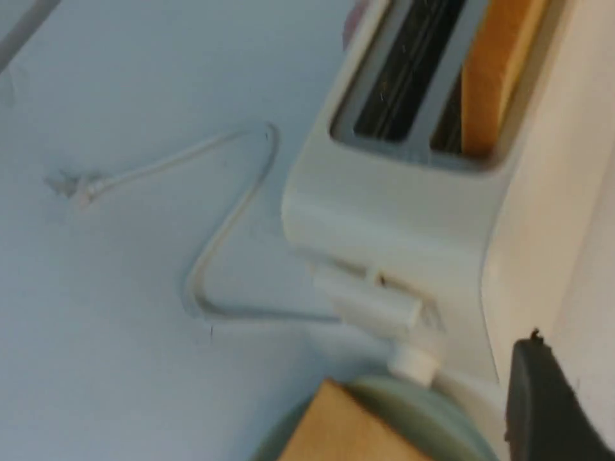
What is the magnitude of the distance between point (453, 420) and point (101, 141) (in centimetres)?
48.3

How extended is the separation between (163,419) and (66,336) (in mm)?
140

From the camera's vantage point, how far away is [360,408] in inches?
14.24

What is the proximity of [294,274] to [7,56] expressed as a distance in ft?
1.94

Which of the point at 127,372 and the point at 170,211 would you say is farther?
the point at 170,211

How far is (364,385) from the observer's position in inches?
14.95

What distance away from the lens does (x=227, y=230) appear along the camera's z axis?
52.4 centimetres

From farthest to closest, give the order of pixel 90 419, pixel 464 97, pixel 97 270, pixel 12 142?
pixel 12 142, pixel 97 270, pixel 90 419, pixel 464 97

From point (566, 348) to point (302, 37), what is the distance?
0.41m

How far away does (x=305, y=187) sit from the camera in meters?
0.29

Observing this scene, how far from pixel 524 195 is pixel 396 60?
0.11 metres

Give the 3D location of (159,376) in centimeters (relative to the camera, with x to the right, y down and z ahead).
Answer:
(-11.7, 11.7, 47.6)

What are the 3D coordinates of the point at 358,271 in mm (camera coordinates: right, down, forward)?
(24, 20, 277)

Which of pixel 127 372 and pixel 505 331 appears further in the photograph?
pixel 127 372

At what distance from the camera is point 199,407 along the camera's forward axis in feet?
1.47

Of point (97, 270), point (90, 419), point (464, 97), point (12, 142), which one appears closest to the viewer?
point (464, 97)

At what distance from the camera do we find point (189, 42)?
681mm

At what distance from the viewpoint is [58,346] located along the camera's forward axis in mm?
536

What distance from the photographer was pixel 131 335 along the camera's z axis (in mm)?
509

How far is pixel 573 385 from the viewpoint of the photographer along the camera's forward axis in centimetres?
35.0

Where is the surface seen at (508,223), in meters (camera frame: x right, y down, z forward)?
(0.085, -0.003, 0.241)

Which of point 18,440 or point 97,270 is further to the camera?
point 97,270

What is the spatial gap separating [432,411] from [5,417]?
0.37 metres
